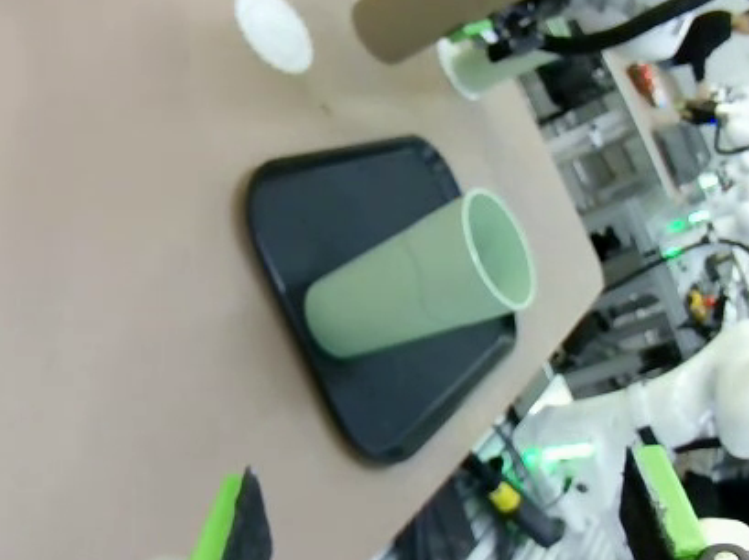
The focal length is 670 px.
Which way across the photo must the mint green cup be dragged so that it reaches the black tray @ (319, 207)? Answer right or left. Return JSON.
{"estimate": "left"}

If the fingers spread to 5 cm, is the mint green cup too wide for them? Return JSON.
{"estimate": true}

